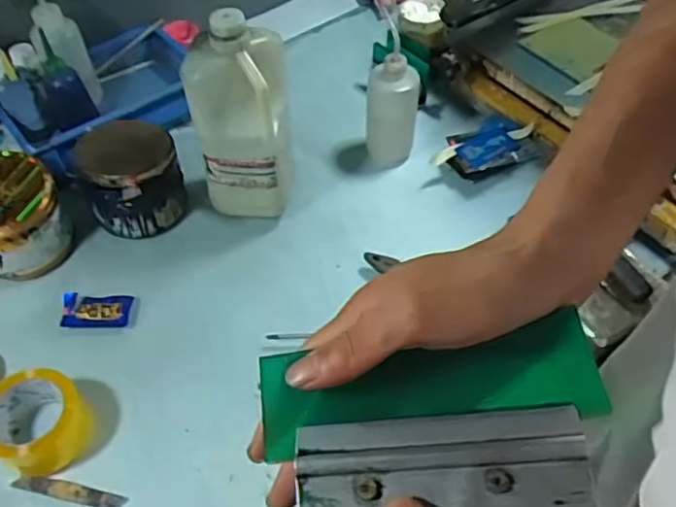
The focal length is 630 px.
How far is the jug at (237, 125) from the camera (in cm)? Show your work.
Opposite edges: (228, 6), (243, 216)
Actual size ≈ 28.0 cm
Size in the image = √((243 - 228)² + (216 - 6)²) = 211 px
Depth = focal length · actual size / size in the image = 630 · 28.0 / 211 = 83.6 cm
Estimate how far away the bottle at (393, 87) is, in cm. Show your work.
Opposite edges: (391, 14), (372, 164)
Actual size ≈ 22.6 cm
Size in the image = √((391 - 372)² + (164 - 14)²) = 151 px
Depth = focal length · actual size / size in the image = 630 · 22.6 / 151 = 94.3 cm
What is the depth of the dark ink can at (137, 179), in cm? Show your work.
Opposite edges: (130, 119), (130, 239)
Actual size ≈ 17.2 cm
Size in the image = 239 - 119 = 120 px
Depth = focal length · actual size / size in the image = 630 · 17.2 / 120 = 90.3 cm
